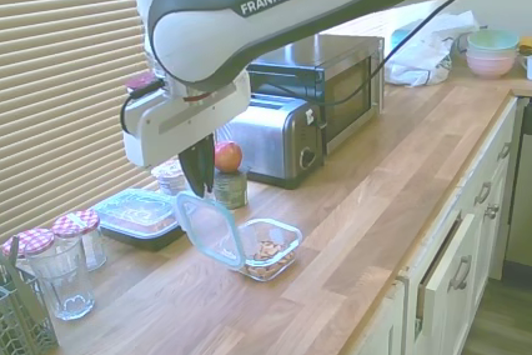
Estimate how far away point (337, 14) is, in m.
0.39
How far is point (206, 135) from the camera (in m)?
0.66
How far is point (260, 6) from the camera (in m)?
0.40
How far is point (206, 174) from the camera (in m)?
0.69
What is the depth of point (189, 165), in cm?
67.0
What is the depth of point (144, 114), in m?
0.55
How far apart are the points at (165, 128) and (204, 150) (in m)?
0.09
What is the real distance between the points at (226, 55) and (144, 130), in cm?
18.2
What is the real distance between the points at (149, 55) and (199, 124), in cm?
10.8
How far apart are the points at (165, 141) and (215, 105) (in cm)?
9.0
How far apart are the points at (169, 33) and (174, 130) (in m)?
0.19
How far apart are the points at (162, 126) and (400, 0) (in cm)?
32.1
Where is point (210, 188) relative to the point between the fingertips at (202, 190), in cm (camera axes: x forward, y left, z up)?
-0.5, -1.2, 0.4
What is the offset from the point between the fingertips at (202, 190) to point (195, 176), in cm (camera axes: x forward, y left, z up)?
-3.5, 0.4, 1.9
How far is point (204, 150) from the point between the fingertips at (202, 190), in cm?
7.3
